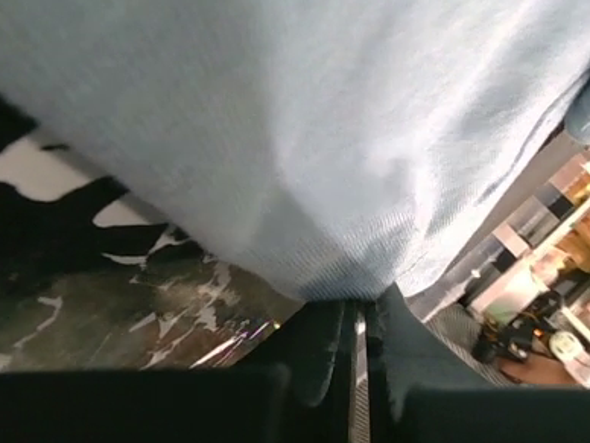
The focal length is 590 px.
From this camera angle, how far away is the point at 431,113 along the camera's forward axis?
9.8 cm

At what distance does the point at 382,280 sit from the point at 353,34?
0.075m

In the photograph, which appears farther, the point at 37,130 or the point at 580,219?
the point at 580,219

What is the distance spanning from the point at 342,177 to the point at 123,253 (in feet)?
0.122

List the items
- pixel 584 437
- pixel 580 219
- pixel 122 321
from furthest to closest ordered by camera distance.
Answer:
pixel 580 219
pixel 122 321
pixel 584 437

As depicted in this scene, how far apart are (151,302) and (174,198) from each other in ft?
0.095

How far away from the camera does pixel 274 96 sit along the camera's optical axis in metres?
0.063

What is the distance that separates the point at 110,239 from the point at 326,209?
0.040 meters

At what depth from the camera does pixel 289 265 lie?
104 millimetres

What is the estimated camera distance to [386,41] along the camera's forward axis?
6.9 centimetres

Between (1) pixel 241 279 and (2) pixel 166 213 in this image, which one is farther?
(1) pixel 241 279

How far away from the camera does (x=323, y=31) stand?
0.194 ft

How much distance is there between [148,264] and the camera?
0.262 feet

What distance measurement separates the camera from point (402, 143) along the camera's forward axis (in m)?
0.102

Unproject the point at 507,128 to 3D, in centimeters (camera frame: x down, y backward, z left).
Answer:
(-2.1, -12.7, -4.7)

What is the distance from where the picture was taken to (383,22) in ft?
0.213

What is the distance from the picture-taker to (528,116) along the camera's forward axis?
0.423 ft

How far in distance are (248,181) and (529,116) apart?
0.273ft

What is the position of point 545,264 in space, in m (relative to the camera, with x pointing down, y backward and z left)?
(0.267, -3.523, -1.545)

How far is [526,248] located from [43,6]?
88.8 cm

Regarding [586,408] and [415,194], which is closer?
[586,408]

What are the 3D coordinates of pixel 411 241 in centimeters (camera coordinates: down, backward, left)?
(0.5, -13.5, -2.7)

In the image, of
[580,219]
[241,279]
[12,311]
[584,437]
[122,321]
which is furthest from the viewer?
[580,219]
